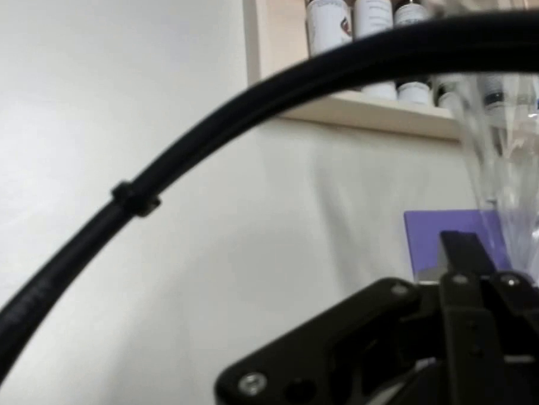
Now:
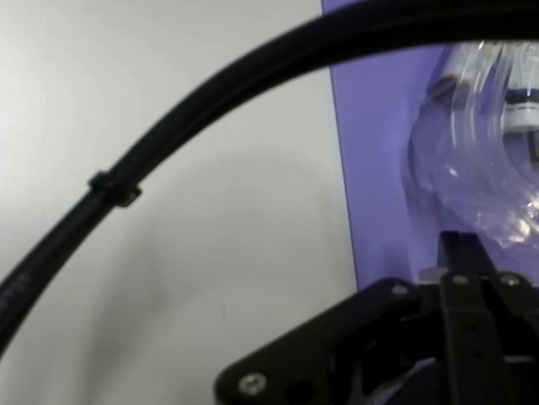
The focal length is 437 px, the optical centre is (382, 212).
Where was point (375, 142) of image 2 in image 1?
hidden
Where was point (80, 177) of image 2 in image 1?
out of view
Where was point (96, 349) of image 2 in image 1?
out of view
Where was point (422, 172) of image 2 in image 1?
hidden
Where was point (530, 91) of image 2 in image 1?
out of view
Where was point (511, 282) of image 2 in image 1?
on the gripper
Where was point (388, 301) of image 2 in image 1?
on the gripper
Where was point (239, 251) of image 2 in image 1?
out of view
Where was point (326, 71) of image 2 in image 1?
hidden
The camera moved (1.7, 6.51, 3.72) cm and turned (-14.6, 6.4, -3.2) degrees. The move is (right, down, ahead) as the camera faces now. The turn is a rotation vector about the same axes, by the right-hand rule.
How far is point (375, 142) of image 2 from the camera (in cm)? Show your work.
In image 1: hidden, so can't triangulate
Depth ≈ 21.6 cm
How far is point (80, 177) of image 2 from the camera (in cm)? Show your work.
In image 1: out of view, so can't triangulate
Depth ≈ 14.5 cm
